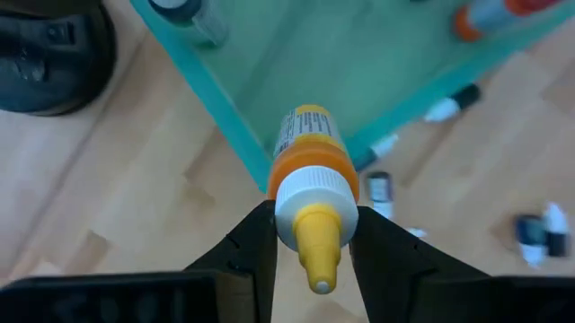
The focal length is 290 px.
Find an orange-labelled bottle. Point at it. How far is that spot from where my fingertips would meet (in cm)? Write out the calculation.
Where the fingertips would meet: at (316, 215), depth: about 11.0 cm
Orange-labelled bottle: at (314, 182), depth: about 8.9 cm
Ahead = object depth - fingertip depth = 8.9 - 11.0 = -2.1 cm
Right of the fingertips: about -0.3 cm
Down from the fingertips: about -1.4 cm
Straight-line distance = sqrt(ahead^2 + right^2 + down^2) = sqrt((-2.1)^2 + (-0.3)^2 + (-1.4)^2) = 2.5 cm
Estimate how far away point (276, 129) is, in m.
0.263
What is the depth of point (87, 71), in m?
0.236
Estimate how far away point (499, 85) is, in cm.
25.6
